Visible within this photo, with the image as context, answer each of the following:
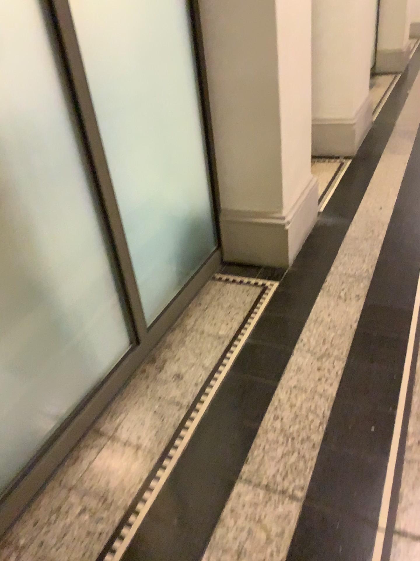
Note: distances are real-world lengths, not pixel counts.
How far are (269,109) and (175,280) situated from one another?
0.87 metres

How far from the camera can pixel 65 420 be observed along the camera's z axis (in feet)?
5.04

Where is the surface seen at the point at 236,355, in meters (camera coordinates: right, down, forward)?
(0.11, 0.33, 1.88)

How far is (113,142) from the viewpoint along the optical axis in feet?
5.12

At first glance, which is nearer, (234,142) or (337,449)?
(337,449)

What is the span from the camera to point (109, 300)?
1675 millimetres

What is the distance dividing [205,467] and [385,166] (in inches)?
113

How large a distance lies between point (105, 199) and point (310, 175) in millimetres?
1904

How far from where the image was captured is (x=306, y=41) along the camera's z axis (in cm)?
216

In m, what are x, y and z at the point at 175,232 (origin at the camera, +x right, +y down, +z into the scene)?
(-0.15, -0.19, 2.07)

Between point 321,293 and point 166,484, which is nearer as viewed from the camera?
point 166,484

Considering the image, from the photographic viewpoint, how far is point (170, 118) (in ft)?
6.32

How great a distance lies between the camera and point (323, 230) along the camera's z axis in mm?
2738

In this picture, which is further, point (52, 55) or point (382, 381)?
point (382, 381)

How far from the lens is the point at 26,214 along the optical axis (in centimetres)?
128

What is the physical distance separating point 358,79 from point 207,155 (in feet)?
7.05

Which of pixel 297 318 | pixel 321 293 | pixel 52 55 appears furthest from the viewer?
pixel 321 293

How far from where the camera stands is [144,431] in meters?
1.60

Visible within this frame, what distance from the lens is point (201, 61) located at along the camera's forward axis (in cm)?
202

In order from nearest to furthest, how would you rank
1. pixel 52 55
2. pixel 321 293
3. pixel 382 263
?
pixel 52 55 → pixel 321 293 → pixel 382 263

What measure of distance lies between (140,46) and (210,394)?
1.29 metres

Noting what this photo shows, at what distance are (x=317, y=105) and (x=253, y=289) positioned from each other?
2.02 meters

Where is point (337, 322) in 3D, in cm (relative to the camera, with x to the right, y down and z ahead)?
(55, 21, 199)
